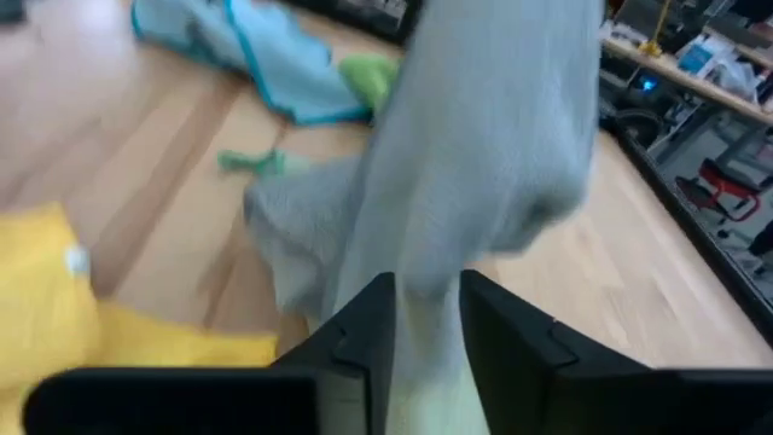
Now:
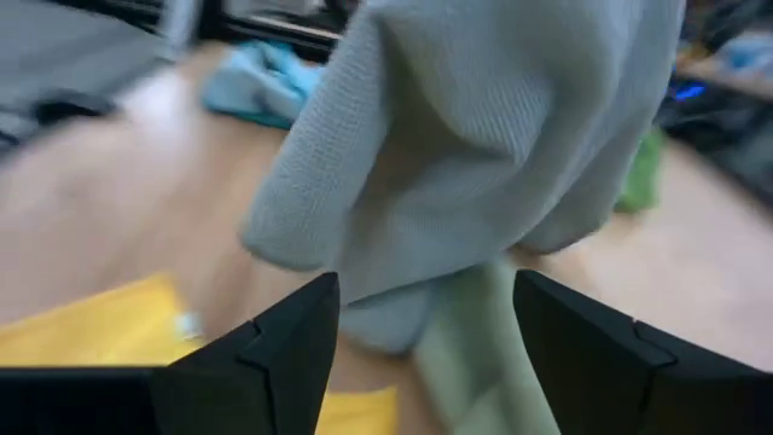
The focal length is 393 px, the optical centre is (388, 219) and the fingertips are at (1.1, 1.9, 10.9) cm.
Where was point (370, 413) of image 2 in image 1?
[248, 357]
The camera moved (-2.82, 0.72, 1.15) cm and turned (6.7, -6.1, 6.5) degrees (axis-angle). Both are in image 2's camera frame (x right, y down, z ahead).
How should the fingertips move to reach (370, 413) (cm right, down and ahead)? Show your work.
Match in image 1: (248, 357)
Lens distortion: small
With the camera's turn undone = (248, 357) rotated by (-6.7, 6.1, -6.5) degrees = (307, 419)
Parallax in x = 307 - 370 = -63 px
Pixels from centre = 307 - 388 = -81 px
Depth = (focal length * move right - pixels from centre * move ahead) / parallax = (393 * (-2.82) - (-81) * 1.15) / (-63) = (-1108.26 - (-93.15)) / (-63) = -1015.11 / (-63) = 16.1 cm
Right of the camera = (x - centre x) * depth / focal length = (370 - 388) * 16.1 / 393 = -0.7 cm
Down from the camera = (y - centre y) * depth / focal length = (413 - 219) * 16.1 / 393 = 7.9 cm
From the fingertips = (right, down, depth) - fingertips = (-0.7, 7.9, 16.1) - (1.1, 1.9, 10.9) = (-1.8, 6.0, 5.2) cm
Would the fingertips close on that exact spot? no
